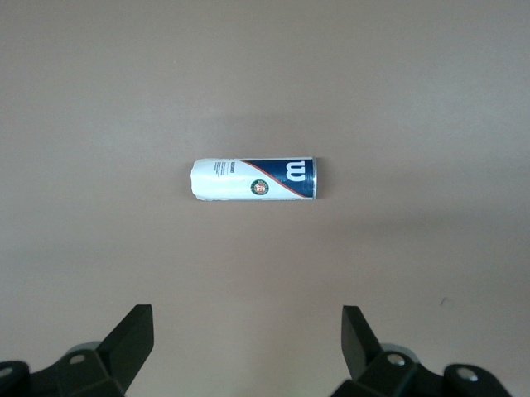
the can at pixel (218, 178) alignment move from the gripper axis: left 7.2 centimeters, then up 6.9 centimeters
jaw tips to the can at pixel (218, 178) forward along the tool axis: 37.5 centimeters
